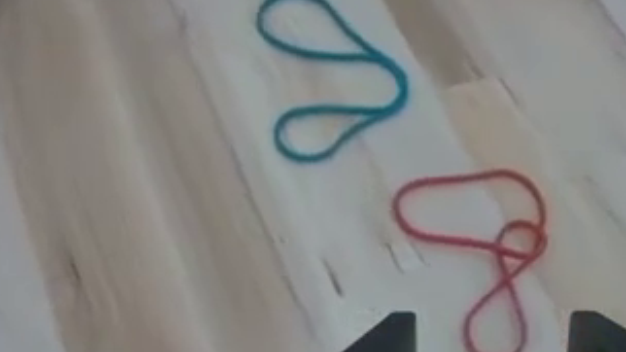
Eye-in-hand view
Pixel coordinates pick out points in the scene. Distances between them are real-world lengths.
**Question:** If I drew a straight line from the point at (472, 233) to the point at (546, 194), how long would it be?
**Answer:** Looks like 45 mm.

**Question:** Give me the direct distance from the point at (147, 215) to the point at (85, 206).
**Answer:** Somewhere around 21 mm.

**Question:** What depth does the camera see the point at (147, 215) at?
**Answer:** The camera is 262 mm from the point at (147, 215).

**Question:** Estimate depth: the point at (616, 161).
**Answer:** It's 311 mm away.

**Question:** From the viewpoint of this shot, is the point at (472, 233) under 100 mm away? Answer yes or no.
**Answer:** no

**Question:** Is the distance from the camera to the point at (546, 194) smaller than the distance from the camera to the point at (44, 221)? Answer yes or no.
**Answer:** no

